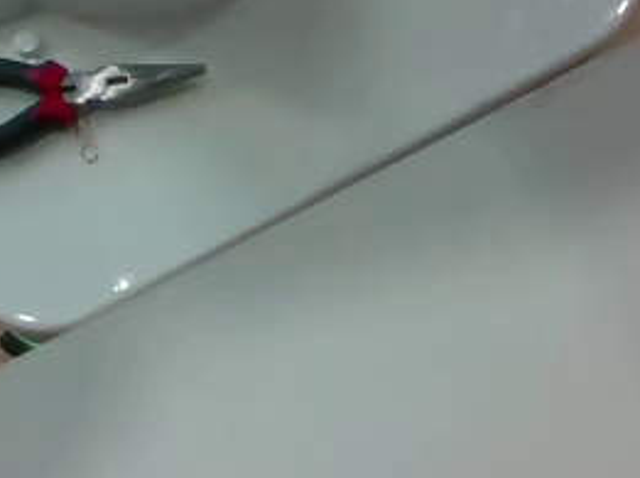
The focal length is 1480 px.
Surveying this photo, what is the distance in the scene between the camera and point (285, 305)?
9.83 inches

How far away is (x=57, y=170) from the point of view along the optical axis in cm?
75.4

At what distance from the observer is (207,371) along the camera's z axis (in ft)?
0.812

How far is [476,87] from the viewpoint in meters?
0.773

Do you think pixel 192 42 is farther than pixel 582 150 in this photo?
Yes

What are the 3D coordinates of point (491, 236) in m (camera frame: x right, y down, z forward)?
(0.029, 0.000, 0.254)

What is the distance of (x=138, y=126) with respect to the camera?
2.492 ft

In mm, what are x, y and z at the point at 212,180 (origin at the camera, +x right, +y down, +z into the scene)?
(-55, -30, 760)

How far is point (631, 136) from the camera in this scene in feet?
0.844

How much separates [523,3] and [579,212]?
0.541 meters

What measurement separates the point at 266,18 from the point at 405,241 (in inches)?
20.92

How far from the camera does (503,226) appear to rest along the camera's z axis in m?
0.254

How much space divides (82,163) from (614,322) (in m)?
0.533

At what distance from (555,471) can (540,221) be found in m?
0.042

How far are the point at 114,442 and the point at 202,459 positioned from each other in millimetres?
15

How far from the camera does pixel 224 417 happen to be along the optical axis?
24.7 centimetres

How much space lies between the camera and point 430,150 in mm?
254

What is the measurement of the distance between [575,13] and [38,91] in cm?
27.9

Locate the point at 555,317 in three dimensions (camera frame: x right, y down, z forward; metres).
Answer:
(0.039, 0.013, 0.253)

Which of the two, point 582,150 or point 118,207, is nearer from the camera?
point 582,150
